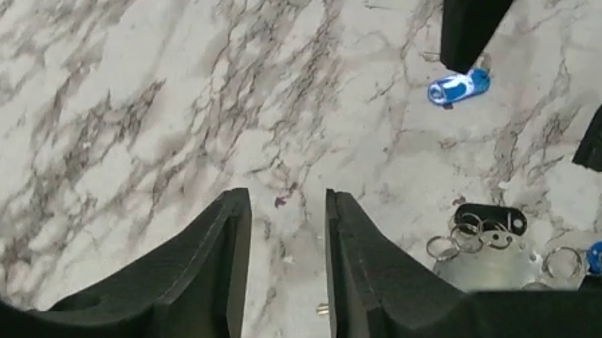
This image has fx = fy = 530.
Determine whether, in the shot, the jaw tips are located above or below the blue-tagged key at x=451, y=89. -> below
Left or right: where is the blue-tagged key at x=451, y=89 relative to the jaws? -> right
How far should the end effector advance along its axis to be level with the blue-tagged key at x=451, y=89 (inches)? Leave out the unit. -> 8.5
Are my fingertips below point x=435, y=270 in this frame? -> no
